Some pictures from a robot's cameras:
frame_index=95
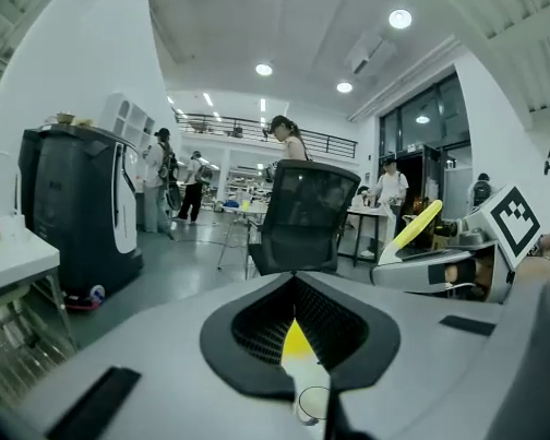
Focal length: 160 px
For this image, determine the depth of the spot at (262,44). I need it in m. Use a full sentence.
From the lens, the spot at (262,44) is about 3.30 m away.
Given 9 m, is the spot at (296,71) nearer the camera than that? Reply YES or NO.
YES
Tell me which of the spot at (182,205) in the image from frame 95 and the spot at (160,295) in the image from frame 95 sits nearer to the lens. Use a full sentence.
Of the spot at (182,205) in the image from frame 95 and the spot at (160,295) in the image from frame 95, nearest the camera position is the spot at (160,295) in the image from frame 95.
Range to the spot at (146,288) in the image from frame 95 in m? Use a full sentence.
The depth of the spot at (146,288) in the image from frame 95 is 1.07 m.
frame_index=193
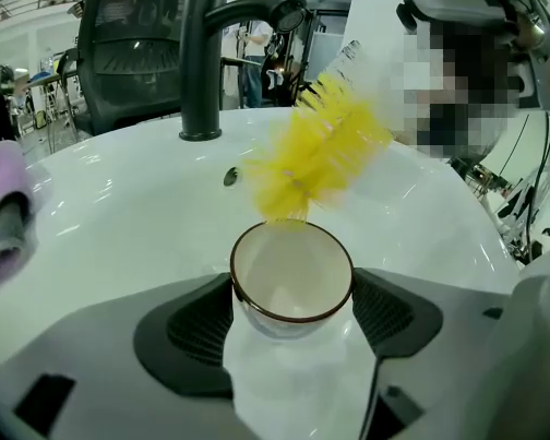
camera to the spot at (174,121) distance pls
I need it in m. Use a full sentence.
The distance from the camera to the spot at (174,121) is 0.16 m.
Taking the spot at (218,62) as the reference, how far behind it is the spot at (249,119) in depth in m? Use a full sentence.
Subtracting the depth of the spot at (218,62) from that of the spot at (249,119) gives 0.11 m.
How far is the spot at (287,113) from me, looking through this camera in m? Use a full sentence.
From the lens, the spot at (287,113) is about 0.28 m away.
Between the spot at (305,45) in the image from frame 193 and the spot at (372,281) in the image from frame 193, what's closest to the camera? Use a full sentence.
In the comparison between the spot at (305,45) in the image from frame 193 and the spot at (372,281) in the image from frame 193, the closer to the camera is the spot at (372,281) in the image from frame 193.
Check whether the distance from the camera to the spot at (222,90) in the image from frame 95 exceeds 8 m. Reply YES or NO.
NO
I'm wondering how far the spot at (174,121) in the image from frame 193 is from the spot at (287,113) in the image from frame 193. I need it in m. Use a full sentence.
The distance separating the spot at (287,113) in the image from frame 193 and the spot at (174,121) in the image from frame 193 is roughly 0.21 m.
